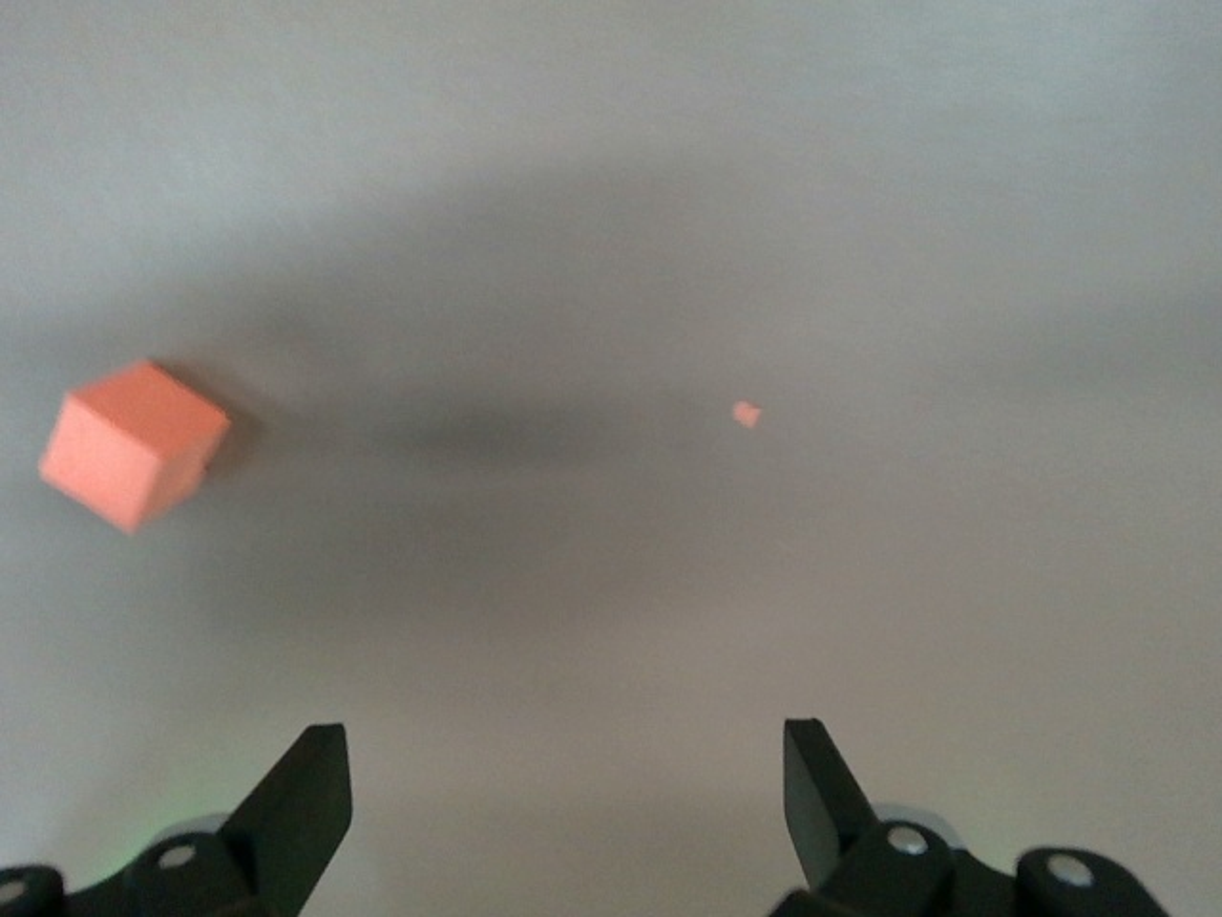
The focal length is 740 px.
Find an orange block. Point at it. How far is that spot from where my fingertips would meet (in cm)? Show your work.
Where the fingertips would meet: at (567, 730), depth ≈ 16.4 cm
Orange block: at (130, 444), depth ≈ 38.5 cm
Forward = object depth − fingertip depth = 38.5 − 16.4 = 22.1 cm
Right of the fingertips ≈ -24.4 cm
Down from the fingertips ≈ -6.9 cm
Straight-line distance = √(forward² + right² + down²) = √(22.1² + (-24.4)² + (-6.9)²) = 33.6 cm
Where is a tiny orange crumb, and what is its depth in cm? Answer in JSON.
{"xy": [747, 413], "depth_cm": 39.8}
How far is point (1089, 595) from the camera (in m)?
0.411
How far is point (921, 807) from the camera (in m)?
0.498
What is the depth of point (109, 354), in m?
0.439
